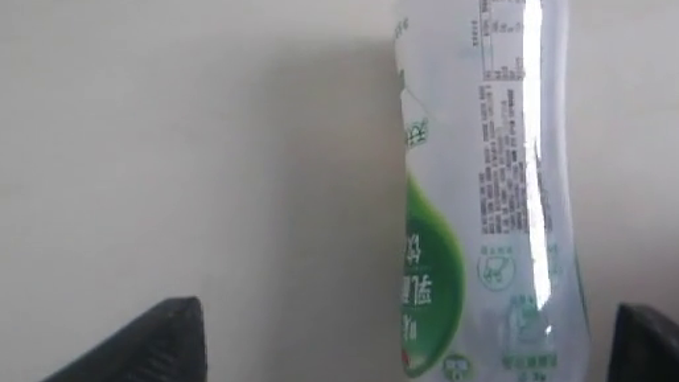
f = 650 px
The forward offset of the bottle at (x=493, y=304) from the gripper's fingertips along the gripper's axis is 0.07m.
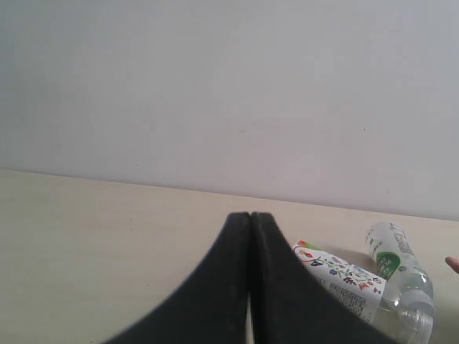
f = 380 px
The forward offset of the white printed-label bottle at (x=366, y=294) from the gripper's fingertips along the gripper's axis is 0.23m.
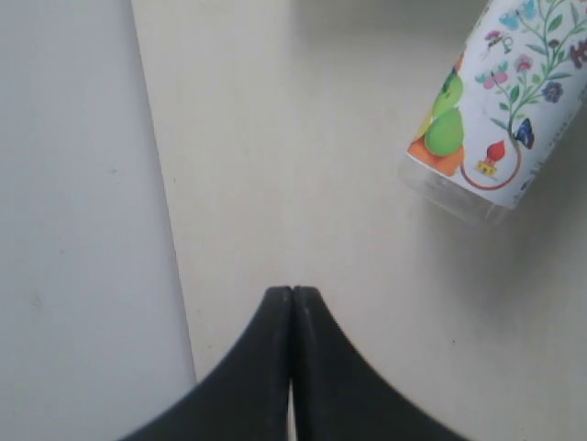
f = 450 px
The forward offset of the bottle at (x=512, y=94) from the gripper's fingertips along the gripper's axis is 0.11m.
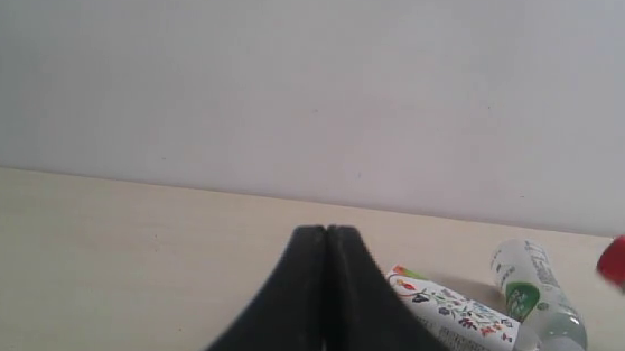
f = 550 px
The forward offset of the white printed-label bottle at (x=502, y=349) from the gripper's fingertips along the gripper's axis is 0.23m.
